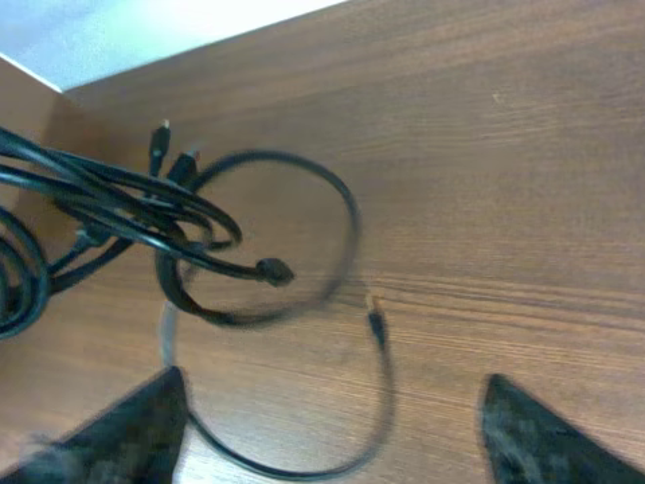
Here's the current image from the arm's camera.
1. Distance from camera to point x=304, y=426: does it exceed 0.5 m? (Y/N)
N.
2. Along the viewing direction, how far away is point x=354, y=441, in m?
0.385
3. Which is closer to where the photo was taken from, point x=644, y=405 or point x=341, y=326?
point x=644, y=405
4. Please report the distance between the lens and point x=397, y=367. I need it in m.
0.388
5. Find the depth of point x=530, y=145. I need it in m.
0.392
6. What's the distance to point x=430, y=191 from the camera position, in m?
0.428
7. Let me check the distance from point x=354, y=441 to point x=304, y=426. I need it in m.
0.054
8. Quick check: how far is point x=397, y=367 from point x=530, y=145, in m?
0.236
